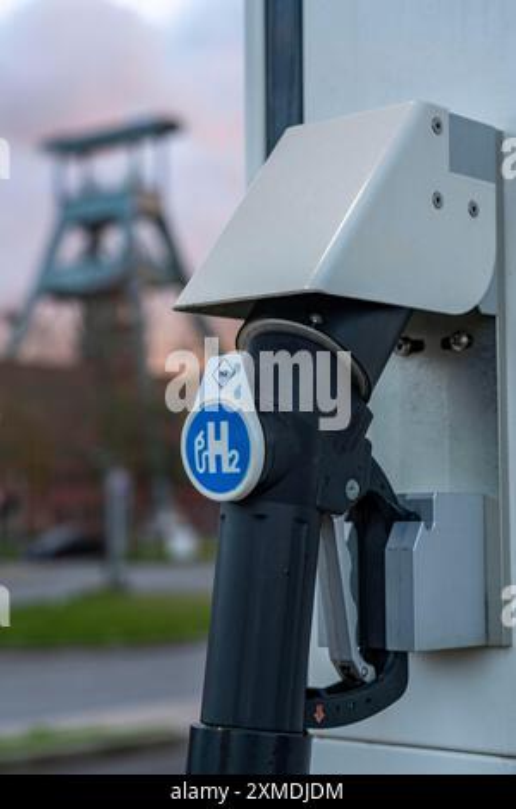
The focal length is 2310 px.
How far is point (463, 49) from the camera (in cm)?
183.4
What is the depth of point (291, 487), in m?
1.613
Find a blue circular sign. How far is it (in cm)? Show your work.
Pixel: (222, 451)
Endpoints: (208, 405), (234, 498)
Apparent size = √((234 - 208)² + (498 - 405)²) = 97 px
Physical size ≈ 6.8 cm
Distance from the camera = focal length · physical size / apparent size = 2310 · 6.8 / 97 = 161.9 cm
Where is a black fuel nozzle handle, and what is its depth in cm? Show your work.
Pixel: (281, 579)
Endpoints: (239, 771), (360, 314)
Apparent size = √((360 - 239)² + (771 - 314)²) = 473 px
Physical size ≈ 33.0 cm
Distance from the camera = focal length · physical size / apparent size = 2310 · 33.0 / 473 = 161.2 cm
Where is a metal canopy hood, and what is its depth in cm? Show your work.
Pixel: (365, 216)
Endpoints: (179, 298), (496, 178)
Apparent size = √((496 - 179)² + (298 - 178)²) = 339 px
Physical size ≈ 24.9 cm
Distance from the camera = focal length · physical size / apparent size = 2310 · 24.9 / 339 = 169.7 cm
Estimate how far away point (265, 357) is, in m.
1.648
